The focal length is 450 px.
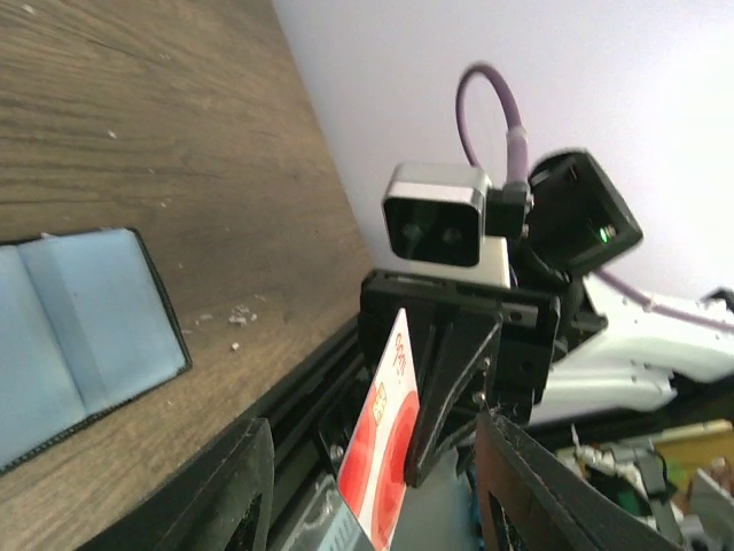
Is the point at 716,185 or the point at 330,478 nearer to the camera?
the point at 330,478

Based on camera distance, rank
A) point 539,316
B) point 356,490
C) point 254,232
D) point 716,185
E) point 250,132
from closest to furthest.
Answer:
point 356,490, point 539,316, point 254,232, point 250,132, point 716,185

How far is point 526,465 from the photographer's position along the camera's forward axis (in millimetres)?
69

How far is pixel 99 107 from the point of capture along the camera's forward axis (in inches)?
12.37

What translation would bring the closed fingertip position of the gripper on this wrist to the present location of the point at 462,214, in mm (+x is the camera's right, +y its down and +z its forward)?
(37, -61, 89)

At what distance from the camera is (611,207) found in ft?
0.83

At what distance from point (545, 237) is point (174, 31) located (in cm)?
39.8

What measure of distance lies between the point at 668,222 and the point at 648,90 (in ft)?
0.62

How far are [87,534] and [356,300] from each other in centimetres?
43.3

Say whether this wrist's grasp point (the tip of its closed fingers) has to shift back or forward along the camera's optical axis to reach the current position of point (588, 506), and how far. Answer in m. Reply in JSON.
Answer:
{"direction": "back", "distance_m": 0.038}

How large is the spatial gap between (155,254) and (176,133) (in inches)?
4.95

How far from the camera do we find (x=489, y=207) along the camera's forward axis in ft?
0.61

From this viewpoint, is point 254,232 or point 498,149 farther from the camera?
point 498,149

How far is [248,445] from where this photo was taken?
0.08 meters

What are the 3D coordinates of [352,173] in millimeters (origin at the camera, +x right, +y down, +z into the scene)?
(-32, -180, 768)

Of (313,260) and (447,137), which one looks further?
(447,137)

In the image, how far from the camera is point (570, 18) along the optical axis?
0.64 meters

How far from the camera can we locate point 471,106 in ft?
2.29

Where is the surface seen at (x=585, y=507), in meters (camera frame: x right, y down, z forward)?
(0.027, 0.029, 0.057)

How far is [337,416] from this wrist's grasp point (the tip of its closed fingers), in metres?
0.37

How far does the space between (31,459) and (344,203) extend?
0.55 m

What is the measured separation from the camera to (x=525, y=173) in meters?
0.20

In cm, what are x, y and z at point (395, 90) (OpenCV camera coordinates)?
(3.8, -30.6, 72.4)

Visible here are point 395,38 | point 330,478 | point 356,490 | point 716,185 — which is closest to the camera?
point 356,490

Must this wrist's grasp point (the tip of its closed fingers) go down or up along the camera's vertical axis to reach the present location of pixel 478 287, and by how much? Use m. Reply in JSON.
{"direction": "up", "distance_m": 0.031}

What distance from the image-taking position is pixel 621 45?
0.62 metres

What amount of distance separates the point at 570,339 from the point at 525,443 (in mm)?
279
